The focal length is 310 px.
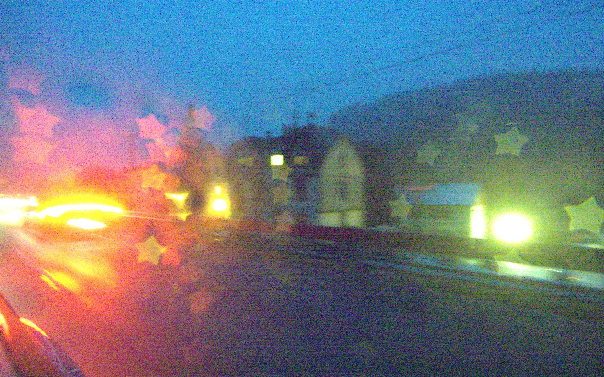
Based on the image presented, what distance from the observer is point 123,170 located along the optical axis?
7652 cm

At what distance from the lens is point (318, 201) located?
2791 cm

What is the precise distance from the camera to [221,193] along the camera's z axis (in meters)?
48.0

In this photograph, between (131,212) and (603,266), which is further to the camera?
(131,212)

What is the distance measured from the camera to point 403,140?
115 ft

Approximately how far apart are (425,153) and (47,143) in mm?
35027

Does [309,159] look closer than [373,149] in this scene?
Yes

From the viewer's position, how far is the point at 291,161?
1176 inches

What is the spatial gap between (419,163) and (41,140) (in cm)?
3605

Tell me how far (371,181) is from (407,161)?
178 inches

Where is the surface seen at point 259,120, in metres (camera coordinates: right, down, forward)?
(-0.26, -0.44, 2.12)

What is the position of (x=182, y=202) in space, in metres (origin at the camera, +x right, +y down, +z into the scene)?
(-16.61, 2.17, 45.48)

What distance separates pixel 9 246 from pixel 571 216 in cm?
2541

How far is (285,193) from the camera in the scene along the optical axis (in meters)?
30.7

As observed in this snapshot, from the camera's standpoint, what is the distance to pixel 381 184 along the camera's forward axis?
33.6 m

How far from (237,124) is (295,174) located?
2700 cm

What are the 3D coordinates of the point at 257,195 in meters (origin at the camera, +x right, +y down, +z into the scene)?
(-4.33, 0.87, 34.13)

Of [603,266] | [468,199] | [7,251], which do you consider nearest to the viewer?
[603,266]

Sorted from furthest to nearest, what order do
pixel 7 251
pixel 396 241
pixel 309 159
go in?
pixel 309 159, pixel 396 241, pixel 7 251

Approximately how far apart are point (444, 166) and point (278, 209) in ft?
61.3

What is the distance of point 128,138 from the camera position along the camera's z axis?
2583 centimetres

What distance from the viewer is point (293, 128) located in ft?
114

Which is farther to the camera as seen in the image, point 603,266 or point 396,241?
point 396,241
